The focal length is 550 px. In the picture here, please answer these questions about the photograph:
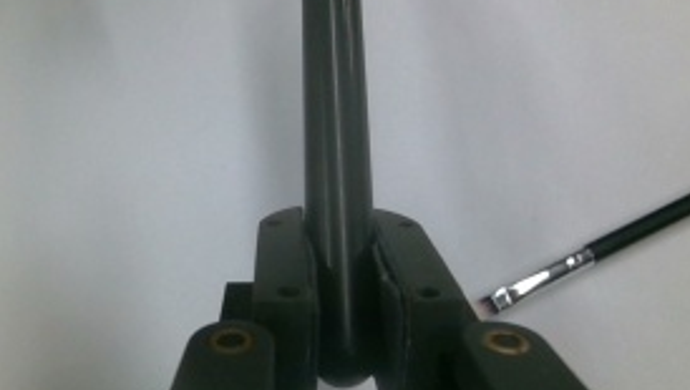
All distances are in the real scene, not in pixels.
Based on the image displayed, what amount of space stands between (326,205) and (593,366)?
99mm

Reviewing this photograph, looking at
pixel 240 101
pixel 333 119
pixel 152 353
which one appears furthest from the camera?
pixel 240 101

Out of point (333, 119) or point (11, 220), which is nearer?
point (333, 119)

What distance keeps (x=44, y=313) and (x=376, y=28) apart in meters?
0.149

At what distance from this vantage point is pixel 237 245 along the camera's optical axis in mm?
168

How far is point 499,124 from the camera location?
0.185m

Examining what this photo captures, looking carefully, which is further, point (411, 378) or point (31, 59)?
point (31, 59)

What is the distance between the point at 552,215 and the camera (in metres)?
0.171

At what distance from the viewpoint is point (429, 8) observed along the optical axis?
0.207m

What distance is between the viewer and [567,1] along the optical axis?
0.207m

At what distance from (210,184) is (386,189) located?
57 millimetres

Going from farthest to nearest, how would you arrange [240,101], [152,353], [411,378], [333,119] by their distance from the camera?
[240,101], [152,353], [333,119], [411,378]

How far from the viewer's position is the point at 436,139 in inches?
7.21

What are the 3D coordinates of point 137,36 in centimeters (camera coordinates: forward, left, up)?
(20.7, 8.1, 6.2)

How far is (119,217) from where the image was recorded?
0.568ft

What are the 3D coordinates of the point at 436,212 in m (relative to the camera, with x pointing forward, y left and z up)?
(0.172, -0.028, -0.006)

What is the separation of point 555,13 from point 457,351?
6.60 inches

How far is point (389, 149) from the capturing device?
0.182 metres

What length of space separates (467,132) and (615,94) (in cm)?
5.0

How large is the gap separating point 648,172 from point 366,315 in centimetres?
12.6

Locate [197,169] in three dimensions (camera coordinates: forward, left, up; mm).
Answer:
(181, 50, 8)

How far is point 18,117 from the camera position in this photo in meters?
0.192

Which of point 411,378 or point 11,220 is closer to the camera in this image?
point 411,378
